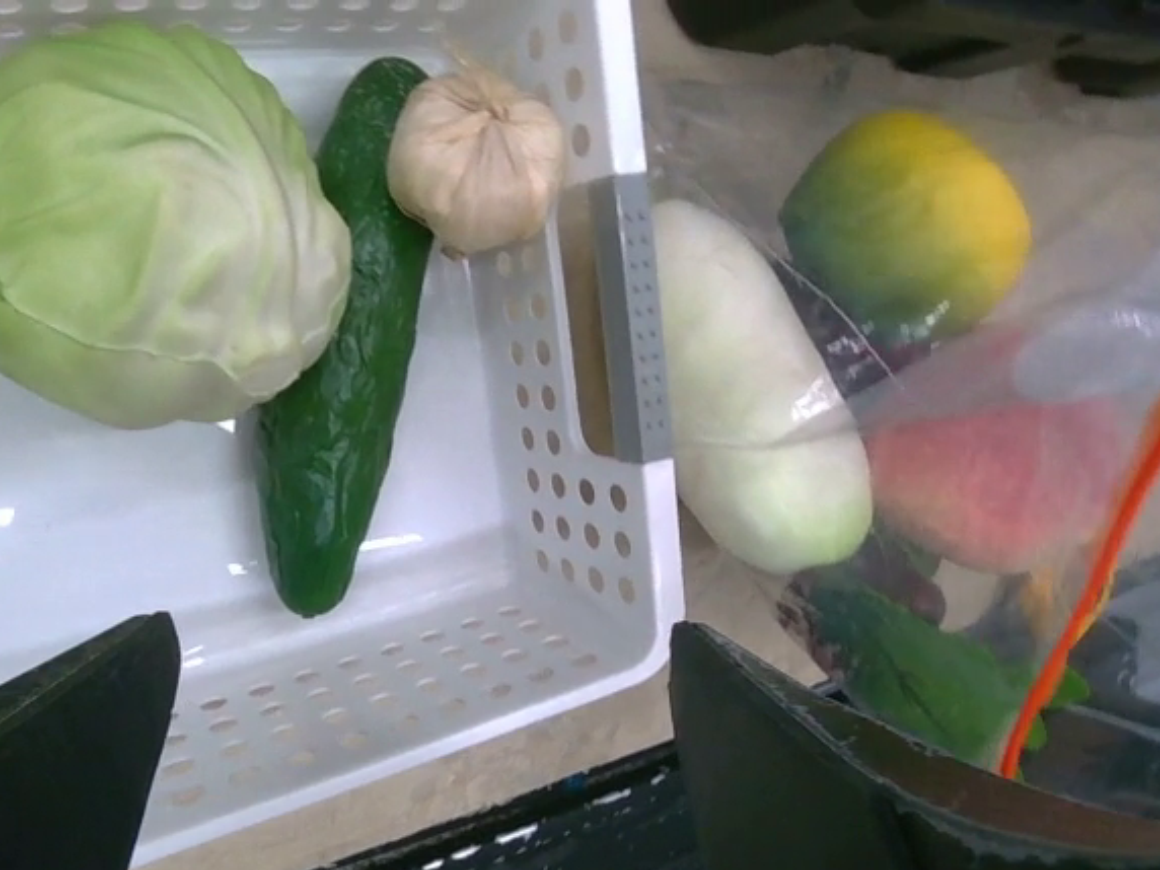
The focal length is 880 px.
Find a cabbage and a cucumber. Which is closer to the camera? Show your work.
Cabbage: at (126, 238), depth ≈ 17.1 cm
Cucumber: at (323, 424), depth ≈ 25.4 cm
Compare the depths: 17.1 < 25.4
Closer: cabbage
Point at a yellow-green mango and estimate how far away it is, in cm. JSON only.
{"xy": [903, 213], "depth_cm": 27.0}
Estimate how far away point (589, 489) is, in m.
0.278
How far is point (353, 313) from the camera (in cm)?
25.0
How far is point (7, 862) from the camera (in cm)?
9.2
